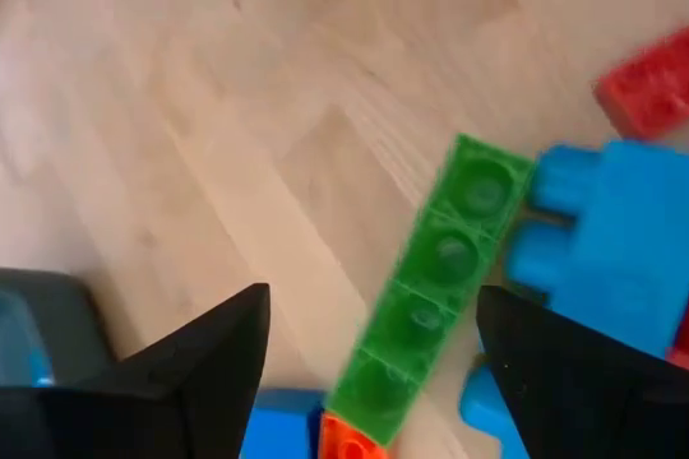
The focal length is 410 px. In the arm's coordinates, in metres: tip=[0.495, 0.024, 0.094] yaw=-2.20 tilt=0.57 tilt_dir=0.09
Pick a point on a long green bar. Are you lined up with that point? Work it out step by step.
Long green bar: pixel (442, 293)
Spot straight below the gripper: (424, 291)
Offset right in the picture: about 0.006 m
Offset up in the picture: about 0.000 m
Picture right, in the arm's axes = (cos(yaw), sin(yaw)) = (cos(-2.20), sin(-2.20)) = (-0.589, -0.808)
Picture up, in the arm's axes = (-sin(yaw), cos(yaw)) = (0.808, -0.589)
Move = offset right * picture right + offset up * picture up = 0.006 * (-0.589, -0.808) + 0.000 * (0.808, -0.589) = (-0.004, -0.005) m
Goal = tip + move = (0.495, 0.024) + (-0.004, -0.005) = (0.491, 0.019) m
Length of the move = sqrt((-0.004)^2 + (-0.005)^2) = 0.006 m
Lined up (within 0.02 m)? 0.006 < 0.02, so yes
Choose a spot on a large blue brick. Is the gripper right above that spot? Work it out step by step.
Large blue brick: pixel (644, 230)
Spot straight below the gripper: (424, 291)
Offset right in the picture: about 0.075 m
Offset up in the picture: about 0.023 m
Picture right, in the arm's axes = (cos(yaw), sin(yaw)) = (cos(-2.20), sin(-2.20)) = (-0.589, -0.808)
Picture up, in the arm's axes = (-sin(yaw), cos(yaw)) = (0.808, -0.589)
Move = offset right * picture right + offset up * picture up = 0.075 * (-0.589, -0.808) + 0.023 * (0.808, -0.589) = (-0.026, -0.074) m
Goal = tip + move = (0.495, 0.024) + (-0.026, -0.074) = (0.469, -0.050) m
Length of the move = sqrt((-0.026)^2 + (-0.074)^2) = 0.078 m
Lined up (within 0.02 m)? 0.078 >= 0.02, so no
